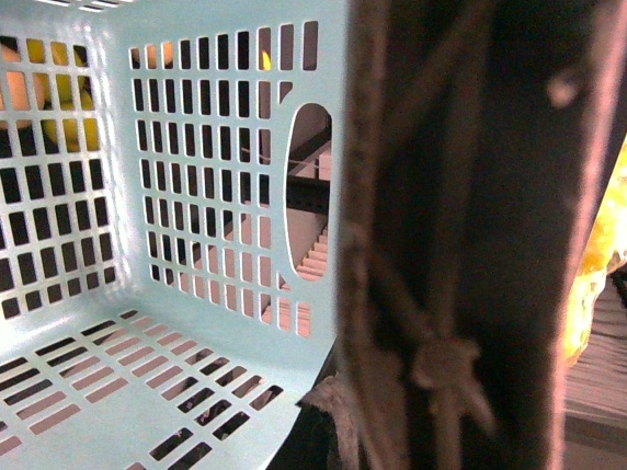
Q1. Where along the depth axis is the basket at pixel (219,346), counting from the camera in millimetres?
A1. Around 315 mm.

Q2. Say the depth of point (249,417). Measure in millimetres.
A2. About 252 mm from the camera.

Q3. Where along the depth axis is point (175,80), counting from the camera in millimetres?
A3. Roughly 292 mm from the viewpoint.

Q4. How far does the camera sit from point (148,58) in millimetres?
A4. It's 312 mm away.

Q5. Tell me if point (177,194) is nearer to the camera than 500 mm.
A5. Yes

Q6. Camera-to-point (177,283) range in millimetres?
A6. Point (177,283) sits about 347 mm away.

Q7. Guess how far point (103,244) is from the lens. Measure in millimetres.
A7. Looks like 346 mm.

